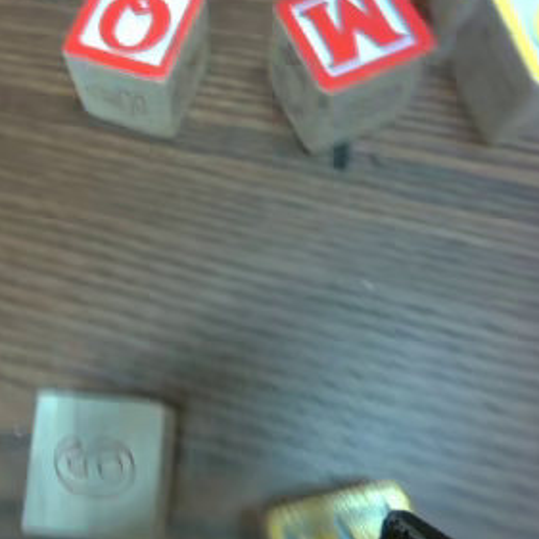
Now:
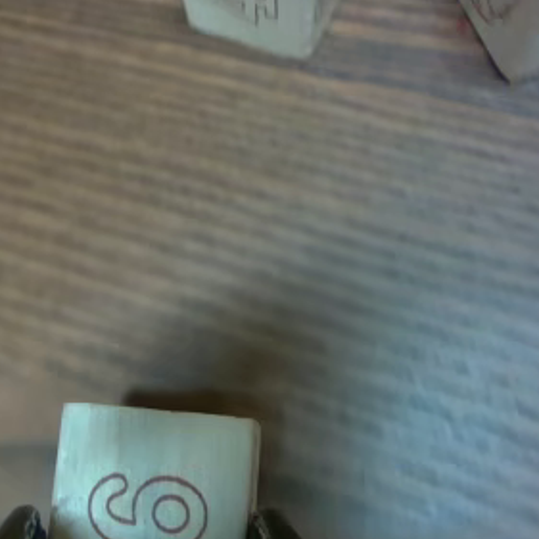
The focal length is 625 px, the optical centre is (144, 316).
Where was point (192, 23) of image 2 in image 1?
[88, 111]
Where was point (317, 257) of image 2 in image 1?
[184, 283]
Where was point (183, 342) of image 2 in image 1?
[90, 349]
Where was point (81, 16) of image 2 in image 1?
[3, 104]
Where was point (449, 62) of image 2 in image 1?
[271, 140]
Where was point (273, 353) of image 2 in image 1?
[155, 354]
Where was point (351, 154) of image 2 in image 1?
[206, 207]
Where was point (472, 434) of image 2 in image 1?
[294, 402]
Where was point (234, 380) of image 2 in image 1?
[129, 375]
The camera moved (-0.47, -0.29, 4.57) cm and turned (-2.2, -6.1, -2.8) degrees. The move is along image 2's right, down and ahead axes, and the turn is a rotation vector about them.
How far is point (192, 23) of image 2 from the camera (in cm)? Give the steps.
In image 1: (88, 111)
Lens distortion: small
Corrected for the turn = (88, 111) rotated by (2.2, 6.1, 2.8) degrees = (165, 84)
Shift in y = 84 - 23 = 61 px
Pixels from centre = 84 - 316 = -232 px
Depth = (focal length * move down - pixels from centre * move ahead) / shift = (625 * (-0.29) - (-232) * 4.57) / 61 = (-181.25 - (-1060.24)) / 61 = 878.99 / 61 = 14.4 cm
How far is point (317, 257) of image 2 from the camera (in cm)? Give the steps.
In image 1: (184, 283)
Lens distortion: small
Corrected for the turn = (184, 283) rotated by (2.2, 6.1, 2.8) degrees = (254, 262)
Shift in x = 254 - 317 = -63 px
Pixels from centre = 254 - 144 = 110 px
Depth = (focal length * move right - pixels from centre * move ahead) / shift = (625 * (-0.47) - 110 * 4.57) / (-63) = (-293.75 - 502.7) / (-63) = -796.45 / (-63) = 12.6 cm
